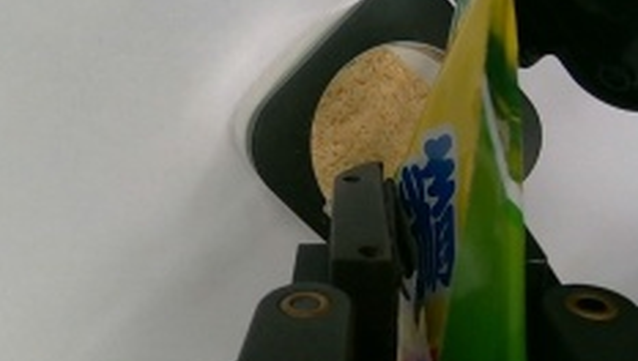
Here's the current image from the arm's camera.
Assess if point 557,173 is at a larger distance from the camera than the black dish seen at 283,116.
1) Yes
2) No
1

Assess if the yellow-green snack bag seen at 475,288 is at a larger distance from the camera than point 143,138.
1) No
2) Yes
1

Assess if point 193,113 is at a larger distance from the camera than point 403,77.
1) No
2) Yes
2

Assess if point 554,47 is at a larger distance from the camera than point 269,23.
1) Yes
2) No
2

How much distance separates the camera from point 368,31?
1) 89 mm
2) 309 mm
3) 166 mm
3

